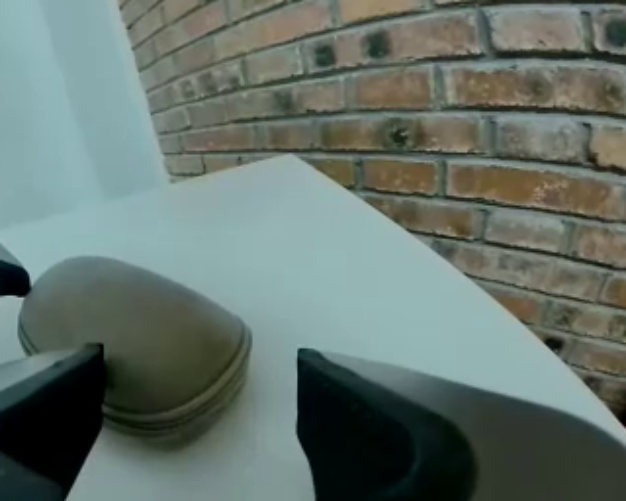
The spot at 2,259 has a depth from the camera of 112mm.
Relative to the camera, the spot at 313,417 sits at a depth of 92mm.
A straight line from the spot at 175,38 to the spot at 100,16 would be 251mm long.
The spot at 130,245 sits 275mm from the camera.
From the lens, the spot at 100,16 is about 447mm away.
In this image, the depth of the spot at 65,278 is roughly 103mm.
